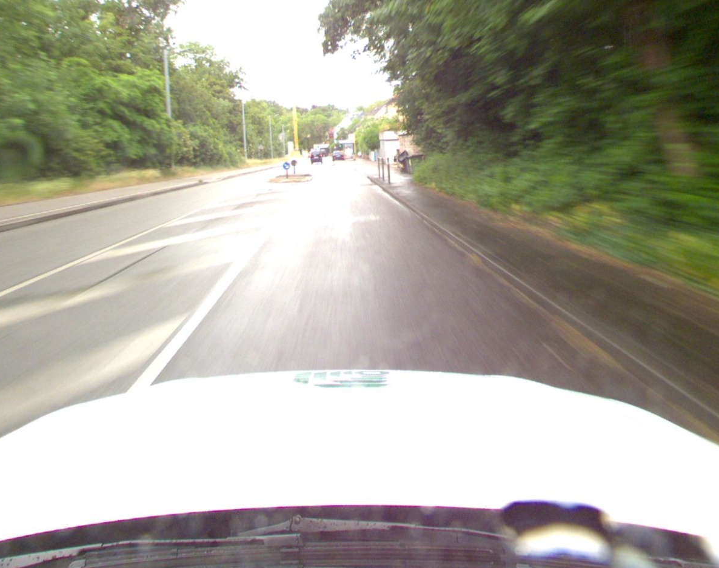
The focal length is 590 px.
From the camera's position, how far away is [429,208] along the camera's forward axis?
14040 mm

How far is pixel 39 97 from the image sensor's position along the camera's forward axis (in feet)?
70.9

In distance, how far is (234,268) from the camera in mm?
7889

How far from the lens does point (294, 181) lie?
29.6m

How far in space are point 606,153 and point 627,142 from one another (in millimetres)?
780

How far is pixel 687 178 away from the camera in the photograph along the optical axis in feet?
22.3

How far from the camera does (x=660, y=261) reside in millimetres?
6435

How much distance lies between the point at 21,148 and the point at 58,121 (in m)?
3.99

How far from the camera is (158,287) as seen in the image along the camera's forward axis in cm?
677

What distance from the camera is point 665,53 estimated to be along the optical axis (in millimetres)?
6734

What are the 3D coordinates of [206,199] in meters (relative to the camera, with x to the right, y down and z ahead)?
(-5.21, -2.82, 19.60)

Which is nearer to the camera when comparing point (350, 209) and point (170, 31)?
point (350, 209)

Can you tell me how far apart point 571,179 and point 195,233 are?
6735mm

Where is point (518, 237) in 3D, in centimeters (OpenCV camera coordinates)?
(238, -73, 905)

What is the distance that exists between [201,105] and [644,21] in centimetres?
6320

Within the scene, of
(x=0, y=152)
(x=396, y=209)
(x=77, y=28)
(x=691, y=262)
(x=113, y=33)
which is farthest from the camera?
(x=113, y=33)

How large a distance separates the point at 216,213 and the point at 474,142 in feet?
25.1

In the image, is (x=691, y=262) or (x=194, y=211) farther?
(x=194, y=211)

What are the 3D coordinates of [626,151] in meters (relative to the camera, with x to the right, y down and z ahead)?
(3.45, -1.70, 7.59)

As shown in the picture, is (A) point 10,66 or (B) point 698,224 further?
(A) point 10,66

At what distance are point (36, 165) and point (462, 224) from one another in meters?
20.0

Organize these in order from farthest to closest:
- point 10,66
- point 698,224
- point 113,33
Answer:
1. point 113,33
2. point 10,66
3. point 698,224

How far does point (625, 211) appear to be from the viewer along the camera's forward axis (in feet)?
26.3
